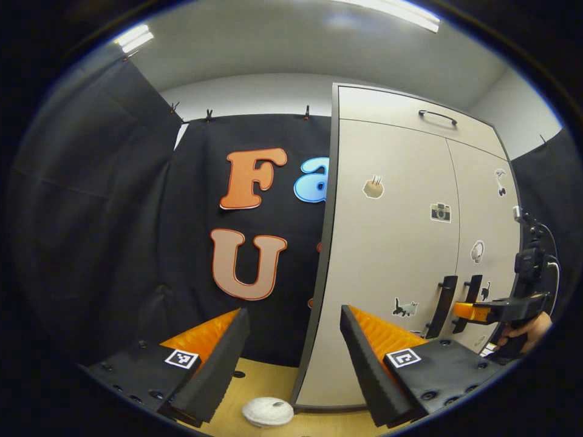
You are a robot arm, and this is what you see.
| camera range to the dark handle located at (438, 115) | 12.6 inches. |
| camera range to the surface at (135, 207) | 22.9 inches. |
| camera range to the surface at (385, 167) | 12.7 inches. |
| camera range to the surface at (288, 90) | 52.0 inches. |
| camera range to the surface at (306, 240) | 29.3 inches. |
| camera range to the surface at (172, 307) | 26.3 inches. |
